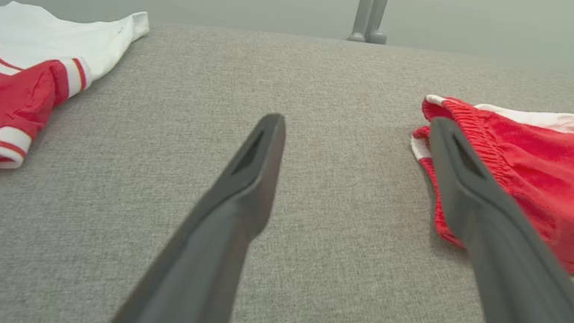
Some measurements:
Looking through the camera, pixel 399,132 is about 282 millimeters away.
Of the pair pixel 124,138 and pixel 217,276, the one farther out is pixel 124,138.
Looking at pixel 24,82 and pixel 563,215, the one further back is pixel 24,82.
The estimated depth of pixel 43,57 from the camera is 290 millimeters.
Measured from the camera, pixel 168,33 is 358 millimeters away.
